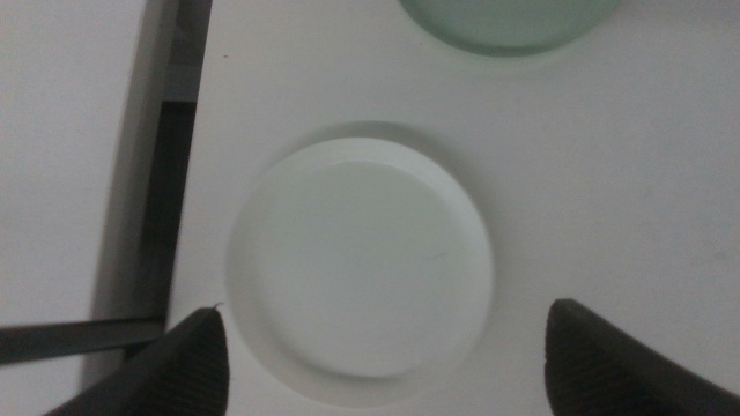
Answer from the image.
The distance from the camera to the white bowl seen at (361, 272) is 15 inches.
